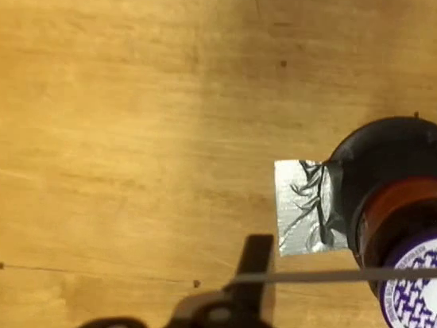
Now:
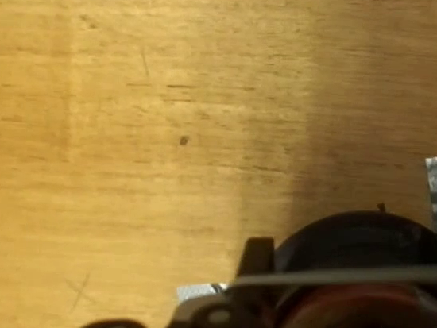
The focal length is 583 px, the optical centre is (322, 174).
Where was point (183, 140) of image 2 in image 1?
[283, 63]
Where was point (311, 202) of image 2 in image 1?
[369, 109]
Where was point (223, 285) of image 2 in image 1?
[309, 162]
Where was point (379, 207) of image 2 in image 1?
[414, 114]
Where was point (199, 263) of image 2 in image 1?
[290, 146]
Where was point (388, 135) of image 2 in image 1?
[425, 67]
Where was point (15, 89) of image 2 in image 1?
[157, 19]
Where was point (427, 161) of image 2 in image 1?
out of view
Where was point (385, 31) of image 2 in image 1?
out of view
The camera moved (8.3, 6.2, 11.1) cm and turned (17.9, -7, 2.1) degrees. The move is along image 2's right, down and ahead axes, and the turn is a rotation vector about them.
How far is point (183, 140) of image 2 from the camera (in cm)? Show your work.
In image 1: (283, 63)
Lens distortion: small
With the camera's turn undone = (283, 63) rotated by (-17.9, 7, -2.1) degrees = (354, 247)
Shift in x = 354 - 183 = 171 px
Pixels from centre = 354 - 322 = 32 px
Depth = (focal length * move right - pixels from centre * move ahead) / shift = (583 * 8.3 - 32 * 11.1) / 171 = (4838.9 - 355.2) / 171 = 4483.7 / 171 = 26.2 cm
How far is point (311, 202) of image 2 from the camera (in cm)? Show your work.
In image 1: (369, 109)
Lens distortion: small
With the camera's turn undone = (369, 109) rotated by (-17.9, 7, -2.1) degrees = (444, 291)
Shift in x = 444 - 311 = 133 px
Pixels from centre = 444 - 322 = 122 px
Depth = (focal length * move right - pixels from centre * move ahead) / shift = (583 * 8.3 - 122 * 11.1) / 133 = (4838.9 - 1354.2) / 133 = 3484.7 / 133 = 26.2 cm
